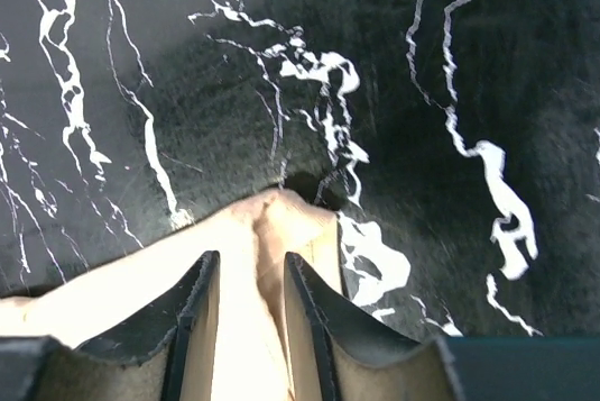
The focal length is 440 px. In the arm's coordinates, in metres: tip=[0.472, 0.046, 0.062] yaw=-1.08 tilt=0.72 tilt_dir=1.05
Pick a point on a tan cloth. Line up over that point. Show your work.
Tan cloth: at (292, 222)
Spot straight below the gripper: (290, 228)
Gap right in the image ≈ 0.001 m
Gap up in the image ≈ 0.003 m
Image right, in the arm's axes = (cos(yaw), sin(yaw)) = (cos(-1.08), sin(-1.08)) = (0.471, -0.882)
Image up, in the arm's axes = (-sin(yaw), cos(yaw)) = (0.882, 0.471)
Move = gap right · image right + gap up · image up = 0.001 · (0.471, -0.882) + 0.003 · (0.882, 0.471) = (0.003, 0.001) m
New position = tip + move = (0.472, 0.046) + (0.003, 0.001) = (0.475, 0.047) m
Length of the move = √(0.003² + 0.001²) = 0.003 m
Lined up to begin with (within 0.02 m)? 0.003 < 0.02, so yes
